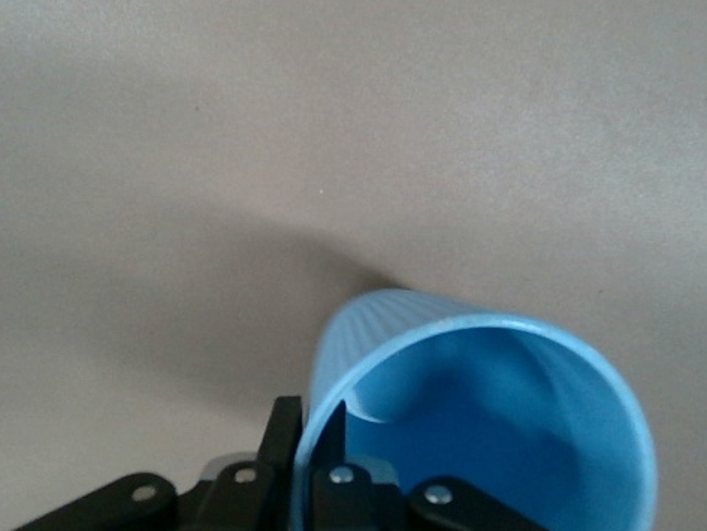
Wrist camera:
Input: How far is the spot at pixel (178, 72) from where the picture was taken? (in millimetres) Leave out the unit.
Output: 197
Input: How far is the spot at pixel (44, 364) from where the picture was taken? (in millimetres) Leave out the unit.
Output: 220
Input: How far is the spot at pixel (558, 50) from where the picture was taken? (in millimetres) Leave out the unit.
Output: 205
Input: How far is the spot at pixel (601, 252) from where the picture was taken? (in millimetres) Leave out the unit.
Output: 226
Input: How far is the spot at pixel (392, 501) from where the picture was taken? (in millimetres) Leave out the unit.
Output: 119
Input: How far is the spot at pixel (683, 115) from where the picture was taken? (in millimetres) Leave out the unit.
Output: 215
